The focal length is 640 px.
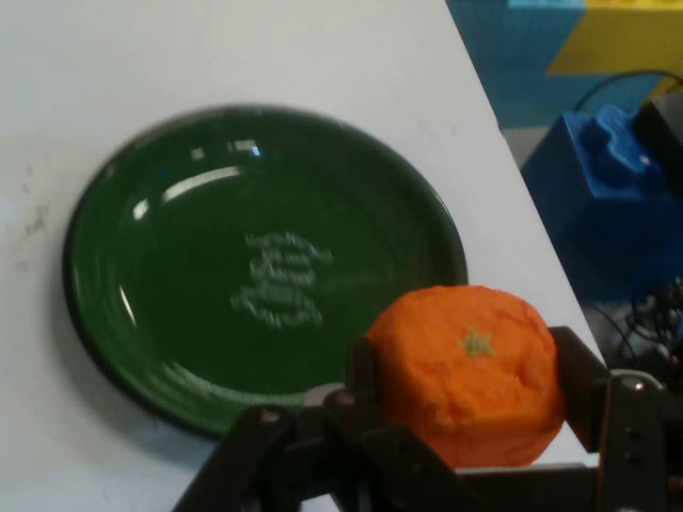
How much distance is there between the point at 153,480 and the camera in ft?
1.022

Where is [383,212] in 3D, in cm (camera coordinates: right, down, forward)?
(2.7, -2.8, 42.0)

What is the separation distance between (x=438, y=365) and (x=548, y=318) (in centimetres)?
28.9

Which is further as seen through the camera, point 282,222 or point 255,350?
point 282,222

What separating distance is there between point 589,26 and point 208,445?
3.540 feet

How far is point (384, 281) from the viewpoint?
400 mm

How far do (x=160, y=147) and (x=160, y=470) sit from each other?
0.614ft

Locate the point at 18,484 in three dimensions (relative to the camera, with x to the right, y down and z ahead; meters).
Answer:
(-0.147, 0.105, 0.296)

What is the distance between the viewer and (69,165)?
39.1cm

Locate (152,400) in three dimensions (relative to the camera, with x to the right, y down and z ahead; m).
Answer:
(-0.088, 0.068, 0.302)

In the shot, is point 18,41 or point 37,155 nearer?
point 37,155

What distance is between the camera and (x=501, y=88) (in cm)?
122.9

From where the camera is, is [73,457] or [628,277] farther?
[628,277]

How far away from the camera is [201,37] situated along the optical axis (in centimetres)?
47.8

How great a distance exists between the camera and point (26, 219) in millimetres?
366

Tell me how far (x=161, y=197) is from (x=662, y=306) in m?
0.980

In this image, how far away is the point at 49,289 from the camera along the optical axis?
1.142ft

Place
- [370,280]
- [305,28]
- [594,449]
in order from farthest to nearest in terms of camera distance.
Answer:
[305,28] > [370,280] > [594,449]

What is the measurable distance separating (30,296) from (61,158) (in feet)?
0.308

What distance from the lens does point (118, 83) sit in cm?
43.4

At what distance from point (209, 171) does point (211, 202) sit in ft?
0.072

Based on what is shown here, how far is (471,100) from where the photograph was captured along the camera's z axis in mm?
519

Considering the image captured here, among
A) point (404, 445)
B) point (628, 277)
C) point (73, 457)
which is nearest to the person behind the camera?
point (404, 445)
